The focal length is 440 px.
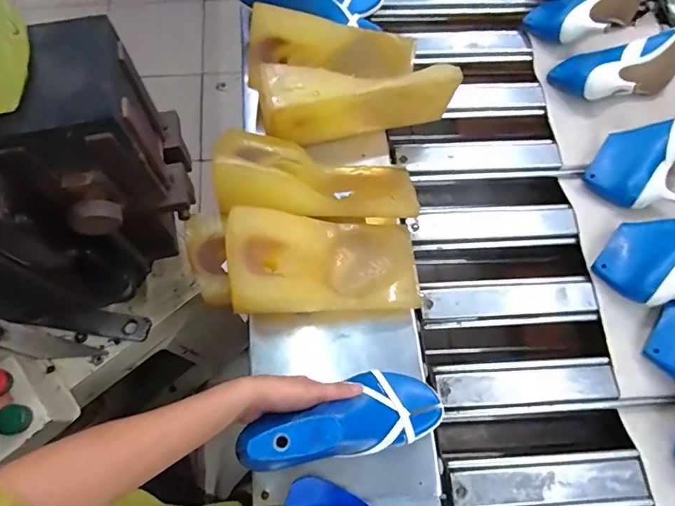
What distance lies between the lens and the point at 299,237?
60.5cm

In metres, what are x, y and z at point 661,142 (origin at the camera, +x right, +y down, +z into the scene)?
(0.526, -0.180, 0.731)

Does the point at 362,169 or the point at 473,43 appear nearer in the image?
the point at 362,169

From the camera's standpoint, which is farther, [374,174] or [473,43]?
[473,43]

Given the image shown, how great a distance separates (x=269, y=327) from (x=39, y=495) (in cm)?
37.4

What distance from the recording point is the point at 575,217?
76.0 centimetres

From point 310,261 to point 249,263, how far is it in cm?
8.8

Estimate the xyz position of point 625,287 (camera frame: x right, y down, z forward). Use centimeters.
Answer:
(43.5, 5.3, 68.0)

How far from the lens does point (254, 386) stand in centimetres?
49.1

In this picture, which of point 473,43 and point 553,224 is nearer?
point 553,224

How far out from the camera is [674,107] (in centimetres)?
83.9

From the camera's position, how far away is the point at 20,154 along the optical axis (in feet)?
1.310

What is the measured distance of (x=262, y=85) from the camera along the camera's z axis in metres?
0.653

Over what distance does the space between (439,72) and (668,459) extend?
0.648 m

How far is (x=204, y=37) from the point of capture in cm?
184.8

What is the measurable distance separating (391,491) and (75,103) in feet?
1.892

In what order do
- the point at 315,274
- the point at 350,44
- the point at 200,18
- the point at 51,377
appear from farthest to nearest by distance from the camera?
the point at 200,18
the point at 350,44
the point at 51,377
the point at 315,274

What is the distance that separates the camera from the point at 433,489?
57.7 centimetres

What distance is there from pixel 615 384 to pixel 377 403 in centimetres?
38.3

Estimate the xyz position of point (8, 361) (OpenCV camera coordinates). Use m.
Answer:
(-0.469, 0.155, 0.621)

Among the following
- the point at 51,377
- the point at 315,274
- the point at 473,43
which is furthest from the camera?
the point at 473,43

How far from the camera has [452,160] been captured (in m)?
0.798

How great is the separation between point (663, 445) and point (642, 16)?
81.1 cm
